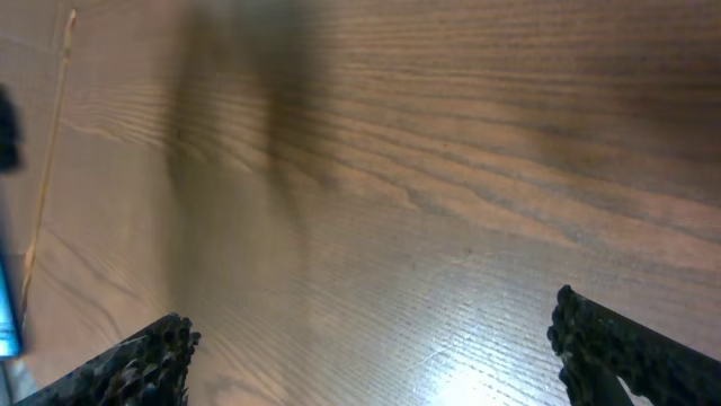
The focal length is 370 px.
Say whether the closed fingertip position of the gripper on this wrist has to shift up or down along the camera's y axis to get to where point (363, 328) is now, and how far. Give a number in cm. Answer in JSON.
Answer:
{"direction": "down", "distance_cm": 5.4}

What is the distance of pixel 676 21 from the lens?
0.171m

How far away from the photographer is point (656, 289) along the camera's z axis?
16.7 cm

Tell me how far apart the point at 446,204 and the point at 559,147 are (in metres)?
0.070

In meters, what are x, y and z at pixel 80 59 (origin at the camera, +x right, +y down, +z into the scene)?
(-0.479, -0.246, 0.627)

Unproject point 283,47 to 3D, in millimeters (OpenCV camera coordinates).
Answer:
(-67, -138, 328)

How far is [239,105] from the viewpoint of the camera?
358 mm

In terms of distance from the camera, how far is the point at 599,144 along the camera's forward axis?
0.606ft

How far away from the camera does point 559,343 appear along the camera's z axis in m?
0.092

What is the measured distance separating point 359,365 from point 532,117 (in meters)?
0.195

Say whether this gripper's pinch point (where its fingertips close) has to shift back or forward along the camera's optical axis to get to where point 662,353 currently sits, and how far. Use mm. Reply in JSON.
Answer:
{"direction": "back", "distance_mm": 30}

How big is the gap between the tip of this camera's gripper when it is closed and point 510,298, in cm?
13.9

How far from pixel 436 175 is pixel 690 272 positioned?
13.1 centimetres

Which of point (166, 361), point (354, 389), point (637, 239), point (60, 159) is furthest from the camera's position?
point (60, 159)

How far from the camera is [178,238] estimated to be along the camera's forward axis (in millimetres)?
402

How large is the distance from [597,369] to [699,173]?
0.466 feet

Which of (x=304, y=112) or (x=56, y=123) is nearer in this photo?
(x=304, y=112)

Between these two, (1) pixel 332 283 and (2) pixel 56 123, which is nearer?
(1) pixel 332 283

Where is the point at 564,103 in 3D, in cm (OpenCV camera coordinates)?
(11.2, -5.3, 19.5)

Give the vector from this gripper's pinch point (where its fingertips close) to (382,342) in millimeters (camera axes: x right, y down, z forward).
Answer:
(17, 60, 152)

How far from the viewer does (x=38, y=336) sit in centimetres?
63.5

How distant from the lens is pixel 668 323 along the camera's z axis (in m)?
0.164

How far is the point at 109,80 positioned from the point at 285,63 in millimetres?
385

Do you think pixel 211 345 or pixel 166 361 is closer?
pixel 166 361

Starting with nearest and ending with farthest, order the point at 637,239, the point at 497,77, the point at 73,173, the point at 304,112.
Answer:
the point at 637,239, the point at 497,77, the point at 304,112, the point at 73,173

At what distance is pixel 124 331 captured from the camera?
458 millimetres

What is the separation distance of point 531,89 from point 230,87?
0.285 meters
